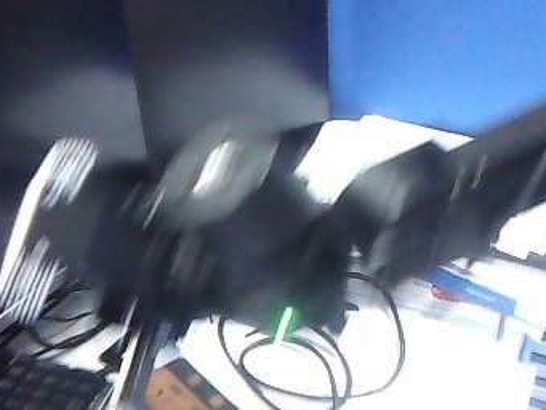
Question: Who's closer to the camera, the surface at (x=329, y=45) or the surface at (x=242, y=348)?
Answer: That would be the surface at (x=242, y=348).

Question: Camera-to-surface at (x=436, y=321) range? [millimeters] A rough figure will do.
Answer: It's roughly 876 millimetres from the lens.

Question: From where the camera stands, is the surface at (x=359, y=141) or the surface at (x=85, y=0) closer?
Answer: Should be the surface at (x=85, y=0).

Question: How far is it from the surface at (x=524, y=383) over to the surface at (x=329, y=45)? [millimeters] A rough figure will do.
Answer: I'd say 537 millimetres.

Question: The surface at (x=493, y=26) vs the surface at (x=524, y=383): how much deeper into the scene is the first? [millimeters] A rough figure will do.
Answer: That's about 154 millimetres.

